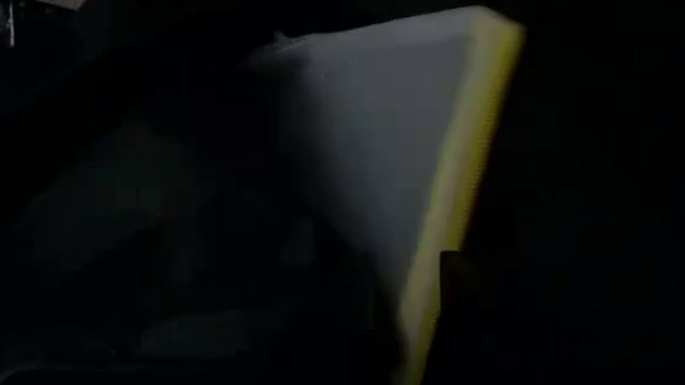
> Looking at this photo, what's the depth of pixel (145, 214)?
145 millimetres.
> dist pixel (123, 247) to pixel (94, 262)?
11 millimetres.
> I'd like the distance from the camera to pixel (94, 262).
145 millimetres.
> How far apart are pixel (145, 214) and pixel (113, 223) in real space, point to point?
12 millimetres.
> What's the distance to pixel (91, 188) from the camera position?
146 millimetres.
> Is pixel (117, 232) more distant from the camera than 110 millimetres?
Yes.
